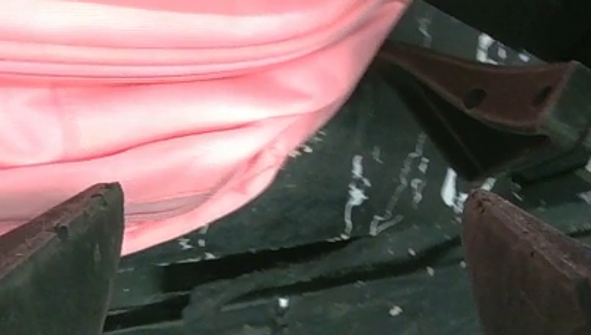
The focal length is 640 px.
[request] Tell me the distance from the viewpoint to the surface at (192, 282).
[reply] 11.7 inches
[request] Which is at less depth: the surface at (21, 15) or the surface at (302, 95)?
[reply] the surface at (21, 15)
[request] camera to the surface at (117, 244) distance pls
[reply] 5.9 inches
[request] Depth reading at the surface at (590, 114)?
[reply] 6.8 inches
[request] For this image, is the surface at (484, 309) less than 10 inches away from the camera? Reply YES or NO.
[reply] YES
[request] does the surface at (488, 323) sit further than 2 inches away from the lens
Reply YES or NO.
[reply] YES
